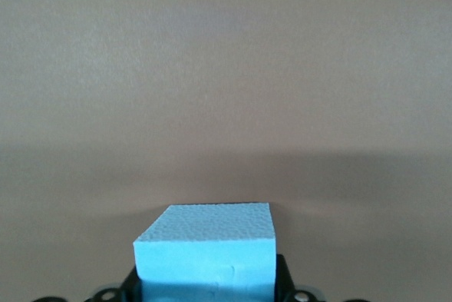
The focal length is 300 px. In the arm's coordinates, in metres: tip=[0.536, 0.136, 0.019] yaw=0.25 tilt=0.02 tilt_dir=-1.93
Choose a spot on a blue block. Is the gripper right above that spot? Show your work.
Blue block: pixel (204, 258)
Where the gripper would land: (215, 268)
Error right in the image: about -0.002 m
Error up in the image: about 0.023 m
Image right, in the arm's axes = (cos(yaw), sin(yaw)) = (cos(0.25), sin(0.25)) = (0.969, 0.247)
Image up, in the arm's axes = (-sin(yaw), cos(yaw)) = (-0.247, 0.969)
Move = error right * image right + error up * image up = -0.002 * (0.969, 0.247) + 0.023 * (-0.247, 0.969) = (-0.008, 0.022) m
New position = tip + move = (0.536, 0.136) + (-0.008, 0.022) = (0.528, 0.158) m
Distance to move = sqrt((-0.008)^2 + 0.022^2) = 0.023 m
Lined up (within 0.02 m)? 0.023 >= 0.02, so no
